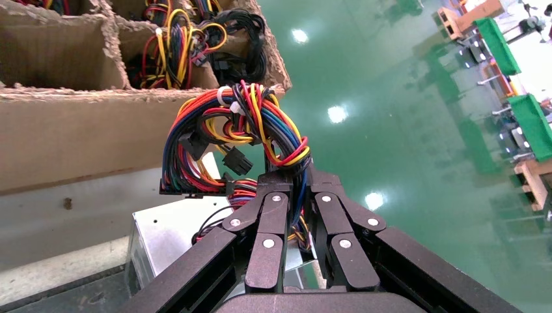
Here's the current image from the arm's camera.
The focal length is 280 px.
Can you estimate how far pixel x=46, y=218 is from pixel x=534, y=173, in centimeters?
532.4
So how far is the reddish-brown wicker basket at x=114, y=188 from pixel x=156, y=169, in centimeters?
Not found
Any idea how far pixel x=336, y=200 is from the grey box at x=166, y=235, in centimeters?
17.8
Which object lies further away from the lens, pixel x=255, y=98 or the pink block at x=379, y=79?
Can't see any pink block
